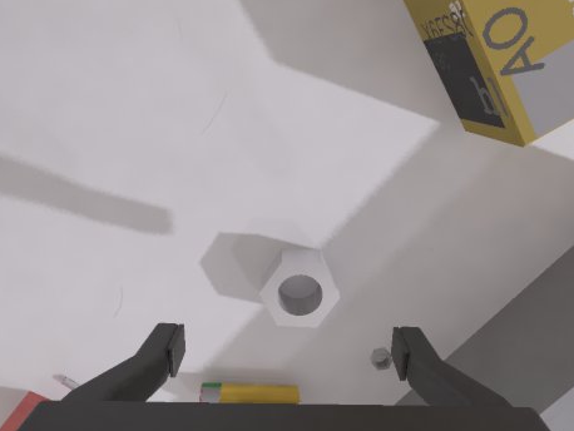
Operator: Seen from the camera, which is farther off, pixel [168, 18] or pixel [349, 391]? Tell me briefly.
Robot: pixel [349, 391]
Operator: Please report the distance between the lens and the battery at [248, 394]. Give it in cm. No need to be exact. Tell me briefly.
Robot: 23 centimeters from the camera.
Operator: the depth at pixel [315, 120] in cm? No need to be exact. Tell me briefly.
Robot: 20 centimeters.
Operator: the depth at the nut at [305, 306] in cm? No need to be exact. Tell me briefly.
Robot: 21 centimeters, roughly.
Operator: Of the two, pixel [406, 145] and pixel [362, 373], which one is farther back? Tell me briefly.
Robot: That's pixel [362, 373].
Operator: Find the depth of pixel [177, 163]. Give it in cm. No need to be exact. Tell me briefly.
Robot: It's roughly 20 centimeters from the lens.
